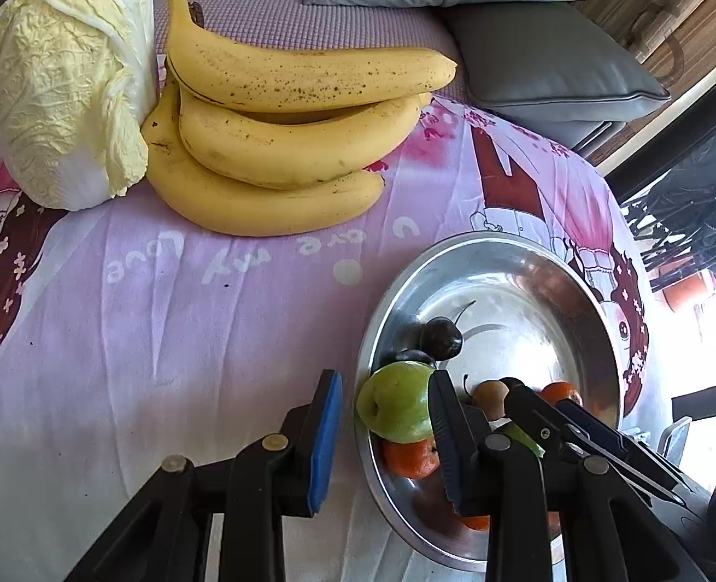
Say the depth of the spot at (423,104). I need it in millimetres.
about 234 mm
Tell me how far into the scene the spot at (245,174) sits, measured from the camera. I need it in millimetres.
about 169 mm
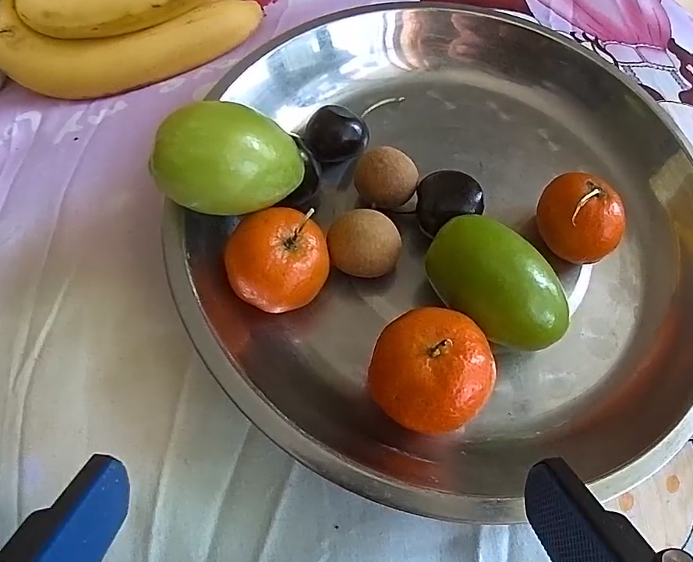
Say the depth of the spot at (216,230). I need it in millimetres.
about 173 mm
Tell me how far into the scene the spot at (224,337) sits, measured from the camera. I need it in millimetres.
about 142 mm
